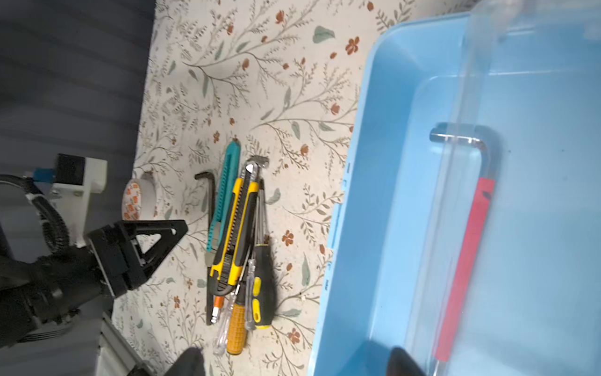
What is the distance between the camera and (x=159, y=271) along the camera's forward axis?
1.779 feet

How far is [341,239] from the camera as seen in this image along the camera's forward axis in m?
0.224

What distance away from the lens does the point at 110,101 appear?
0.648 metres

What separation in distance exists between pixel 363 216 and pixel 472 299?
0.307 feet

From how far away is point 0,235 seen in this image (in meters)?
0.252

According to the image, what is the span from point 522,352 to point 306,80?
0.295 metres

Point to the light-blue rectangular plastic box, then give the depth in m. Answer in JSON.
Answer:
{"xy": [352, 213], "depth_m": 0.229}

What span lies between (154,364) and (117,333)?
176 mm

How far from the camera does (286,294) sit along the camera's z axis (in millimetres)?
348

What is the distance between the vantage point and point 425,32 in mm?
204

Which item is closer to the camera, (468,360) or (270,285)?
(468,360)

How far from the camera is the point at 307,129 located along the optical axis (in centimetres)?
34.8

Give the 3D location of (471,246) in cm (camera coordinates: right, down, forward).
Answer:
(12.1, 3.9, 22.7)

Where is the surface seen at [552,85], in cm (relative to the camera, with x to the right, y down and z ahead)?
(16.5, -6.3, 20.9)

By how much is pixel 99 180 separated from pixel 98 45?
427 millimetres

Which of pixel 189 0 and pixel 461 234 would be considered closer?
pixel 461 234

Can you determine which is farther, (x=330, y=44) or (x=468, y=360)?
(x=330, y=44)

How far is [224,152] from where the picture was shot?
447 millimetres
